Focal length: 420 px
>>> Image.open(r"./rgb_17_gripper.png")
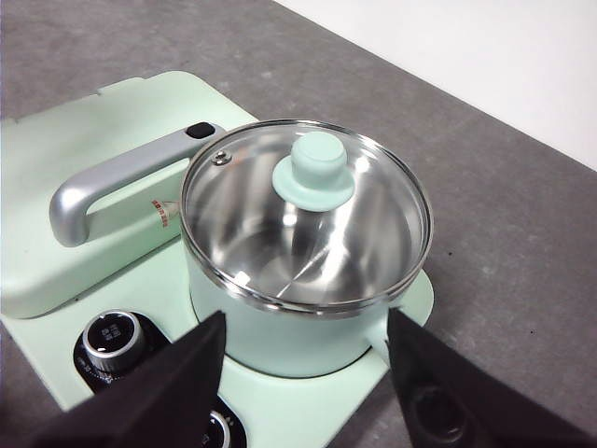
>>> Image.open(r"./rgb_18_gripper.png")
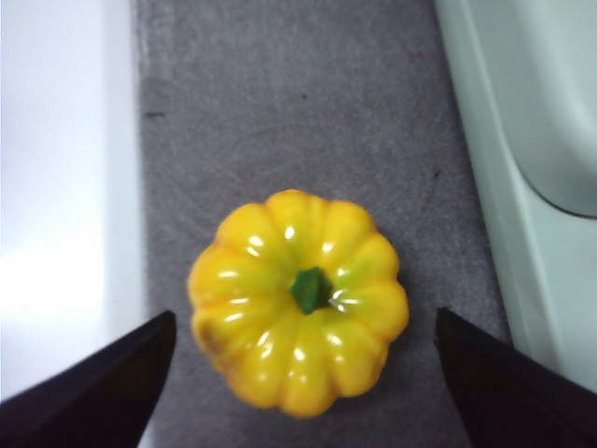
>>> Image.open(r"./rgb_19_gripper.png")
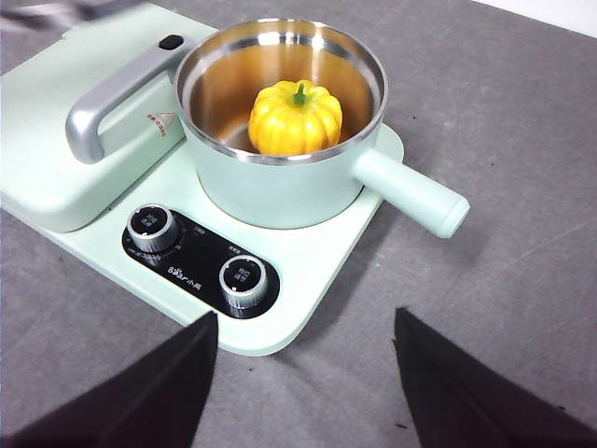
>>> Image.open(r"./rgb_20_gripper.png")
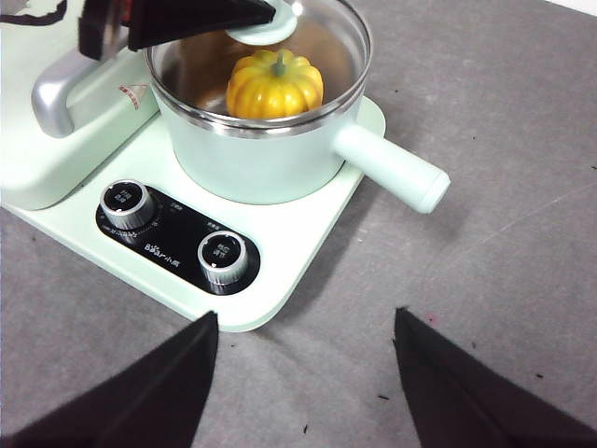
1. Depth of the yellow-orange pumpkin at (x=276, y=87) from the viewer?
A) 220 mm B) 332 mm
B)
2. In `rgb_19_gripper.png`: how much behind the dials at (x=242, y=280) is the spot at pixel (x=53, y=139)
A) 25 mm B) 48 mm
B)
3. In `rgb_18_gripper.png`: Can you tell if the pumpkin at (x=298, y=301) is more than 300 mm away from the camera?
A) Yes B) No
B)
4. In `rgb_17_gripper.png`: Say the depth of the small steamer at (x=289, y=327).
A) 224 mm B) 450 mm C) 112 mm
A)
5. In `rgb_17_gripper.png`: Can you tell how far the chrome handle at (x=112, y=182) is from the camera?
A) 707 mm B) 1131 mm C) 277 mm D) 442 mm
C)
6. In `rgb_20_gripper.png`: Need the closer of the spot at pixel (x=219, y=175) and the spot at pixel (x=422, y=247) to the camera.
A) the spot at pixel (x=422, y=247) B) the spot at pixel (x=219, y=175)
B)
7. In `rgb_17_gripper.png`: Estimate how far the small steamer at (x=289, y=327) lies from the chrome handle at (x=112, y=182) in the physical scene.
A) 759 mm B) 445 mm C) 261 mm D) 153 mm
D)
